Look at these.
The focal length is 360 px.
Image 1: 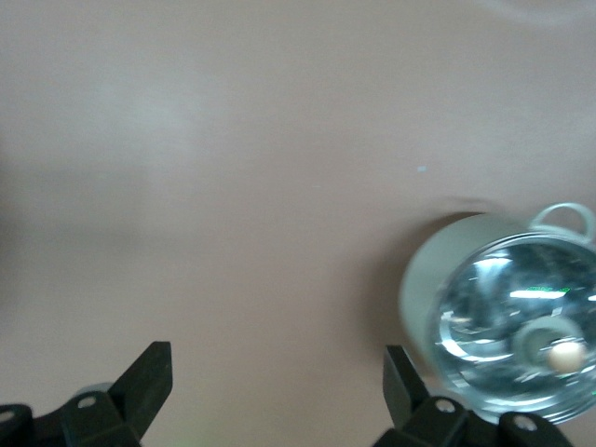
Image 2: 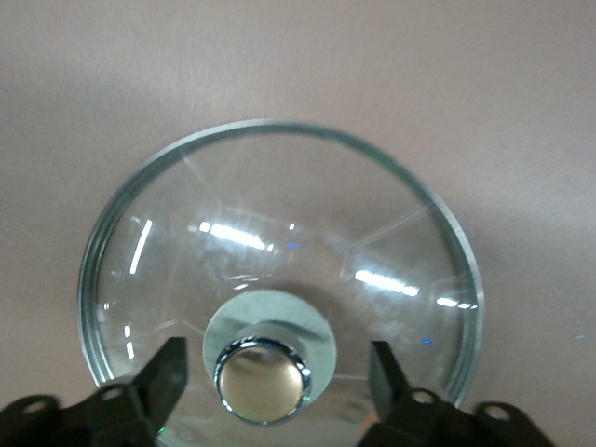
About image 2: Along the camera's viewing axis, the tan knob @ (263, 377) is 6 inches out.
